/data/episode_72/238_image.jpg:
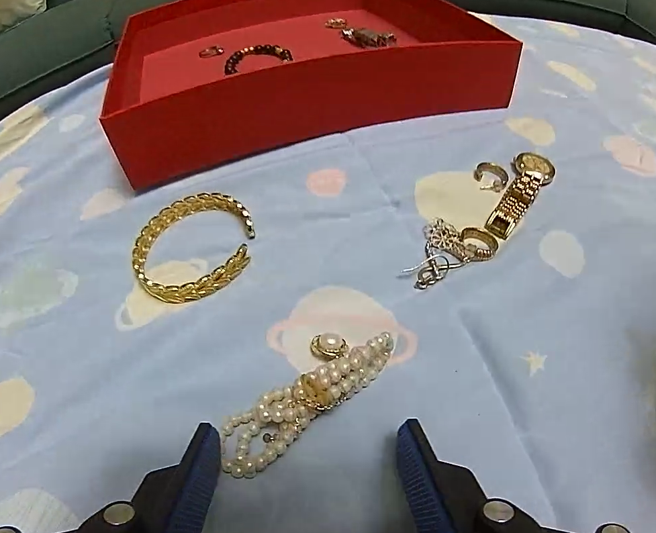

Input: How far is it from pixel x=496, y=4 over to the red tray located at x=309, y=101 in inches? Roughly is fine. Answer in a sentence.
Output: A string stretched from pixel x=496, y=4 to the red tray located at x=309, y=101 would measure 37 inches.
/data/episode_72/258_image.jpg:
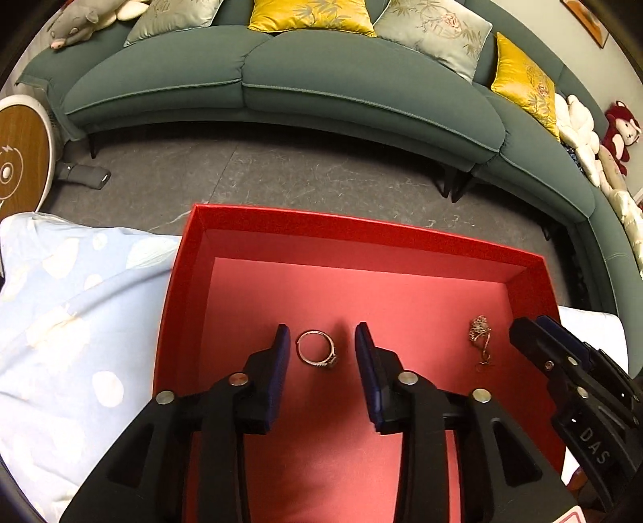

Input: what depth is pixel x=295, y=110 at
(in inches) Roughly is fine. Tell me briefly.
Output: Pixel x=295, y=110 has a depth from the camera of 19 inches.
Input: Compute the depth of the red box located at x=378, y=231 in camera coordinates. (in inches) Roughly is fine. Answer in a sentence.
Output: From where the picture was taken, the red box located at x=378, y=231 is about 5 inches away.
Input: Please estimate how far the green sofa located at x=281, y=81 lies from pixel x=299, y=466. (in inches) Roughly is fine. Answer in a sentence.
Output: The distance from the green sofa located at x=281, y=81 to pixel x=299, y=466 is 24 inches.
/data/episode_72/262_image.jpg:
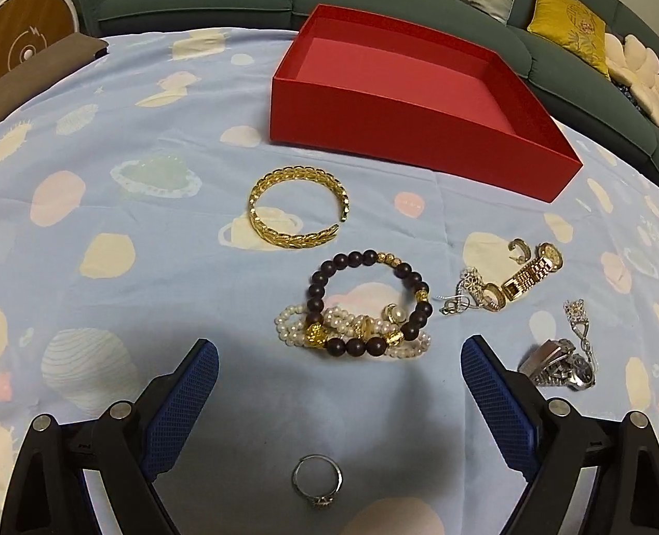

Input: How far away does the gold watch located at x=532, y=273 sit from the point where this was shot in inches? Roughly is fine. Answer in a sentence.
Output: The z-distance from the camera to the gold watch located at x=532, y=273 is 7 inches.
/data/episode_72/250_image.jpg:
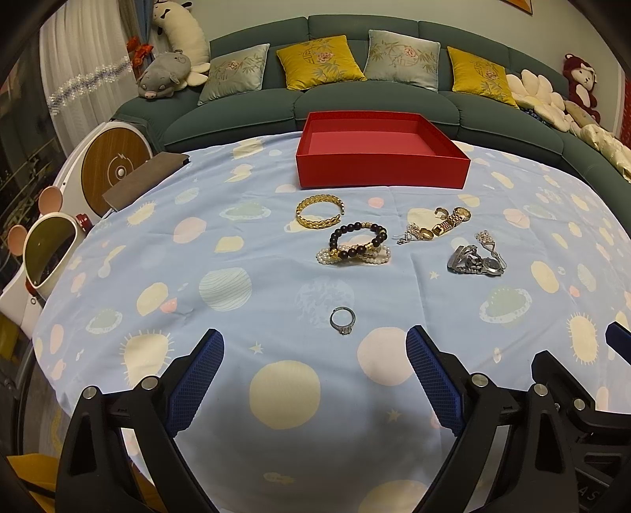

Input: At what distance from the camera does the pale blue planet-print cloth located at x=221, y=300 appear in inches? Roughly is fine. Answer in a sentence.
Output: From the viewpoint of this photo, the pale blue planet-print cloth located at x=221, y=300 is 8 inches away.
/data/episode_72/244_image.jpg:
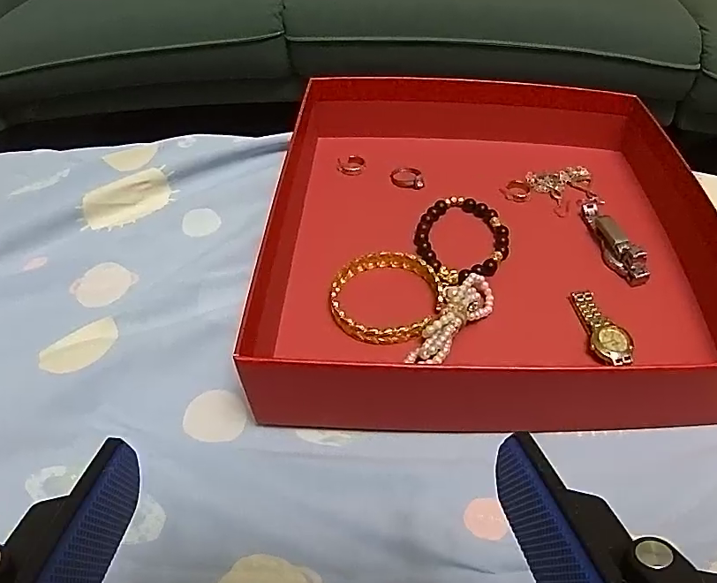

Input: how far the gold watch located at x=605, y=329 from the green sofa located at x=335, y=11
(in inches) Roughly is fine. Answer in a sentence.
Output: The 3D distance between the gold watch located at x=605, y=329 and the green sofa located at x=335, y=11 comes to 28 inches.
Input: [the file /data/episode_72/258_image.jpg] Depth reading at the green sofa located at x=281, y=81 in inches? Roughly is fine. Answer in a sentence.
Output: From where the picture was taken, the green sofa located at x=281, y=81 is about 17 inches away.
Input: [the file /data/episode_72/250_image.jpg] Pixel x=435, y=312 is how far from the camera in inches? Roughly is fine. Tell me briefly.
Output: Pixel x=435, y=312 has a depth from the camera of 7 inches.
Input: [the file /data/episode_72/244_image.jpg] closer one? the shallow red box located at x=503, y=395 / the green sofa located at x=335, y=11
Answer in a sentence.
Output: From the camera's viewpoint, the closer of the shallow red box located at x=503, y=395 and the green sofa located at x=335, y=11 is the shallow red box.
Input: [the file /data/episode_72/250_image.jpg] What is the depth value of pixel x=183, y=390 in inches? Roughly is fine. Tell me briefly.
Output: The range from the camera to pixel x=183, y=390 is 3 inches.
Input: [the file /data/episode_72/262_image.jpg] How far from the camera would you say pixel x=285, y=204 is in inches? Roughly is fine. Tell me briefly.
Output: The distance between the lens and pixel x=285, y=204 is 7 inches.
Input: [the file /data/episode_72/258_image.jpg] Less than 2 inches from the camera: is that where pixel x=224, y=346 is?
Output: Nope.
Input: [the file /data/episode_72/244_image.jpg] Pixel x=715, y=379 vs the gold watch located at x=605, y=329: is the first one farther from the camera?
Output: Nope.
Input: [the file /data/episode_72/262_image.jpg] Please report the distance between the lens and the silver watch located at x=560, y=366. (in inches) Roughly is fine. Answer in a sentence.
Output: Along the camera's viewing axis, the silver watch located at x=560, y=366 is 6 inches out.
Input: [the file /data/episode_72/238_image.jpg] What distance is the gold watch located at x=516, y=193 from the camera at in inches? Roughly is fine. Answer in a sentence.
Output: The gold watch located at x=516, y=193 sits 7 inches from the camera.
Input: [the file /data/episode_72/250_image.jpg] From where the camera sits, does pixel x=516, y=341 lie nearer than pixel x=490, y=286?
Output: Yep.
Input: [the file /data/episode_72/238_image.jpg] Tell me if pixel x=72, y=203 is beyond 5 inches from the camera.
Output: Yep.
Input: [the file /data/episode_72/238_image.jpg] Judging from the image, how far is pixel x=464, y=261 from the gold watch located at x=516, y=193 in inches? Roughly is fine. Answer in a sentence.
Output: Measured point to point, pixel x=464, y=261 and the gold watch located at x=516, y=193 are 2 inches apart.
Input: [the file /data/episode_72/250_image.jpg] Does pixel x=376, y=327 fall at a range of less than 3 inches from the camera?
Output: Nope.
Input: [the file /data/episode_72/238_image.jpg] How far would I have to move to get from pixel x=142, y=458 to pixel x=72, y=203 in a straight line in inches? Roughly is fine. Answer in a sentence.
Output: The actual distance between pixel x=142, y=458 and pixel x=72, y=203 is close to 7 inches.
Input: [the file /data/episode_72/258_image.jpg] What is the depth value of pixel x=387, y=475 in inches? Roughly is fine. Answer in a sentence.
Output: Seen from the camera, pixel x=387, y=475 lies at a depth of 4 inches.
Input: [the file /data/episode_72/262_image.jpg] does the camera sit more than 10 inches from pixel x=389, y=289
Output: Nope.
